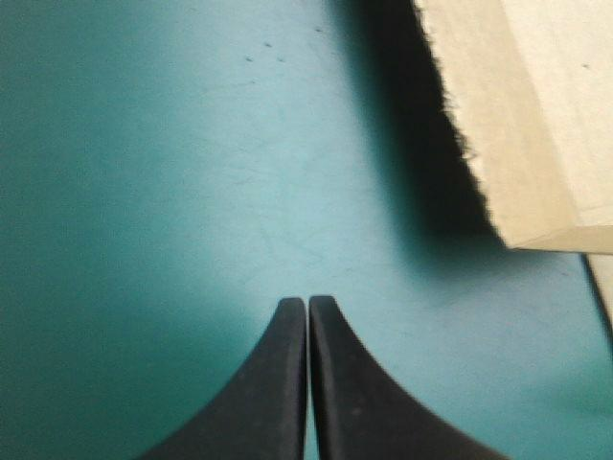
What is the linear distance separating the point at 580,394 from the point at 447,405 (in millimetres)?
73

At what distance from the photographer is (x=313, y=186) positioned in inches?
9.53

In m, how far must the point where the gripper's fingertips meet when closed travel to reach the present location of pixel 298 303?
0.012

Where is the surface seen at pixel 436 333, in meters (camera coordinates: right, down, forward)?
(0.066, 0.063, 0.237)

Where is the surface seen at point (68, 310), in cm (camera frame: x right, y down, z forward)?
(-10.2, 4.5, 20.8)

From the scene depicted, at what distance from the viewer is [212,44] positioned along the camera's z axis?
0.251 meters

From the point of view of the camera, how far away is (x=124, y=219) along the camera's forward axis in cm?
22.1

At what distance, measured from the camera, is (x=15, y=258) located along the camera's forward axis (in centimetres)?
20.9

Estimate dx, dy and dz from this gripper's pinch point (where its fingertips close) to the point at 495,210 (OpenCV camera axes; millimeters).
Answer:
(80, -30, 82)

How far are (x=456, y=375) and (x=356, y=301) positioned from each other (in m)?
0.060

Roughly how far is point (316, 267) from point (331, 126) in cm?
7.6

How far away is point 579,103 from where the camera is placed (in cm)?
28.4

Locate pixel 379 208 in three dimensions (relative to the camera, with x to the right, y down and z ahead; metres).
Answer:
(0.040, 0.001, 0.246)

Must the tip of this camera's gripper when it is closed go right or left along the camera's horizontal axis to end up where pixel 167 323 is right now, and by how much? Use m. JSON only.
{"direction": "left", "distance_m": 0.063}

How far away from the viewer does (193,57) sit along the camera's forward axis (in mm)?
247

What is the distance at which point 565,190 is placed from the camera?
0.265m

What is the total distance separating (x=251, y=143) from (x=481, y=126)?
11.0cm

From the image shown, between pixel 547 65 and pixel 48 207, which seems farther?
pixel 547 65

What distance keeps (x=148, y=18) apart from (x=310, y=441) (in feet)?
0.730

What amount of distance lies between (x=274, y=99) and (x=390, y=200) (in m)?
0.081

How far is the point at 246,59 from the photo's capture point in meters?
0.252

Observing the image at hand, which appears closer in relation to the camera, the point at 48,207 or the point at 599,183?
the point at 48,207

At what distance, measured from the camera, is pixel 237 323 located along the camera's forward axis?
8.64 inches

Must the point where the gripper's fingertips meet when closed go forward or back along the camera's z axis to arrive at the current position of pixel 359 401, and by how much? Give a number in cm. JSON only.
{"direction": "back", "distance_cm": 4.8}
